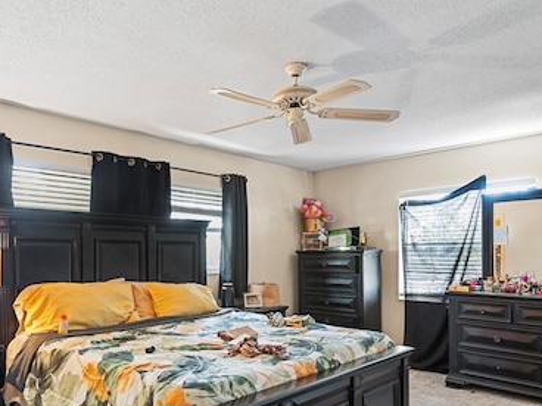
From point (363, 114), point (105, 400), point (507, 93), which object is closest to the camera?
point (105, 400)

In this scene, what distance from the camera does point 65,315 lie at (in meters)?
2.92

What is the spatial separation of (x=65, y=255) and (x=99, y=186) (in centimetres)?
74

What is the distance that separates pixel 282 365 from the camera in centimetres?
230

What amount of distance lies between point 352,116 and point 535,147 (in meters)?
2.78

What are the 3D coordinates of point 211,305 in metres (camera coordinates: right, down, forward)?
(-0.53, 0.90, 3.89)

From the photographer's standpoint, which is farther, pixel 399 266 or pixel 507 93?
pixel 399 266

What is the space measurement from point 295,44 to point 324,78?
1.83 feet

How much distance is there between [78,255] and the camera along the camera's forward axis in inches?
140

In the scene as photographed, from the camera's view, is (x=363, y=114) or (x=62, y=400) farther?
(x=363, y=114)

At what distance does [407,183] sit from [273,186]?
1.60 meters

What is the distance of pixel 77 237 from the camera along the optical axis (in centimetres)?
357

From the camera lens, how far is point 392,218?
5.76m

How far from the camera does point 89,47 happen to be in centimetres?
261

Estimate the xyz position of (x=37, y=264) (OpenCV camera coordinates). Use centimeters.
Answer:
(-179, 47, 330)

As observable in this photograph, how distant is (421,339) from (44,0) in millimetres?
4850

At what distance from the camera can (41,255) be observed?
3.34m

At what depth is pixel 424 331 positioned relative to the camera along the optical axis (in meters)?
5.24

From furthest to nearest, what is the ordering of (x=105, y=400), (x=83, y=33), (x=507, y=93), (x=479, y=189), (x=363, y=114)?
(x=479, y=189)
(x=507, y=93)
(x=363, y=114)
(x=83, y=33)
(x=105, y=400)

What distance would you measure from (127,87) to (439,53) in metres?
2.02

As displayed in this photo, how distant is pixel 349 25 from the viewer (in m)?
2.52

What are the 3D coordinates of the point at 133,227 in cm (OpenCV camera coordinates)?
(-124, 22, 397)

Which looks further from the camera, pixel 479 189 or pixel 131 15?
pixel 479 189
